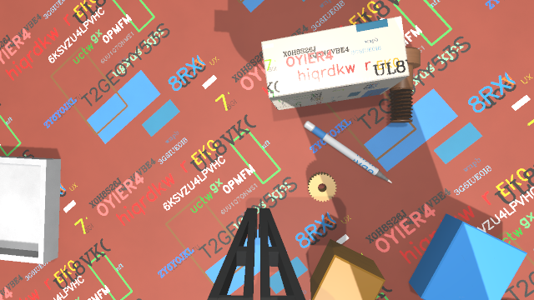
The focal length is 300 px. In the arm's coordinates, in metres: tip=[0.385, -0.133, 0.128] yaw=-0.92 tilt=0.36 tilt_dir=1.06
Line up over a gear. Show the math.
Gear: at (324, 192)
Where the gripper would land: (283, 175)
Offset right in the picture ≈ 0.039 m
Offset up in the picture ≈ -0.012 m
Picture right, in the arm's axes = (cos(yaw), sin(yaw)) = (cos(-0.92), sin(-0.92)) = (0.606, -0.796)
Picture up, in the arm's axes = (-sin(yaw), cos(yaw)) = (0.796, 0.606)
Move = offset right · picture right + offset up · picture up = 0.039 · (0.606, -0.796) + (-0.012) · (0.796, 0.606) = (0.014, -0.038) m
New position = tip + move = (0.385, -0.133) + (0.014, -0.038) = (0.399, -0.171) m
Length of the move = √(0.014² + (-0.038)²) = 0.040 m
Already lined up (within 0.02 m)? 0.040 ≥ 0.02, so no
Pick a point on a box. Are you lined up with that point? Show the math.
Box: at (335, 63)
Where the gripper would land: (283, 175)
Offset right in the picture ≈ 0.042 m
Offset up in the picture ≈ 0.090 m
Picture right, in the arm's axes = (cos(yaw), sin(yaw)) = (cos(-0.92), sin(-0.92)) = (0.606, -0.796)
Picture up, in the arm's axes = (-sin(yaw), cos(yaw)) = (0.796, 0.606)
Move = offset right · picture right + offset up · picture up = 0.042 · (0.606, -0.796) + 0.090 · (0.796, 0.606) = (0.097, 0.021) m
New position = tip + move = (0.385, -0.133) + (0.097, 0.021) = (0.482, -0.112) m
Length of the move = √(0.097² + 0.021²) = 0.099 m
Lined up (within 0.02 m)? 0.099 ≥ 0.02, so no
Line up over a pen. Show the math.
Pen: at (345, 150)
Where the gripper would land: (283, 175)
Offset right in the picture ≈ 0.059 m
Offset up in the picture ≈ 0.027 m
Picture right, in the arm's axes = (cos(yaw), sin(yaw)) = (cos(-0.92), sin(-0.92)) = (0.606, -0.796)
Picture up, in the arm's axes = (-sin(yaw), cos(yaw)) = (0.796, 0.606)
Move = offset right · picture right + offset up · picture up = 0.059 · (0.606, -0.796) + 0.027 · (0.796, 0.606) = (0.057, -0.031) m
New position = tip + move = (0.385, -0.133) + (0.057, -0.031) = (0.442, -0.164) m
Length of the move = √(0.057² + (-0.031)²) = 0.065 m
Already lined up (within 0.02 m)? 0.065 ≥ 0.02, so no
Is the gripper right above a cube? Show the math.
Cube: at (345, 276)
Where the gripper would land: (283, 175)
Offset right in the picture ≈ 0.056 m
Offset up in the picture ≈ -0.078 m
Picture right, in the arm's axes = (cos(yaw), sin(yaw)) = (cos(-0.92), sin(-0.92)) = (0.606, -0.796)
Picture up, in the arm's axes = (-sin(yaw), cos(yaw)) = (0.796, 0.606)
Move = offset right · picture right + offset up · picture up = 0.056 · (0.606, -0.796) + (-0.078) · (0.796, 0.606) = (-0.028, -0.092) m
New position = tip + move = (0.385, -0.133) + (-0.028, -0.092) = (0.357, -0.225) m
Length of the move = √((-0.028)² + (-0.092)²) = 0.096 m
Lined up (within 0.02 m)? 0.096 ≥ 0.02, so no
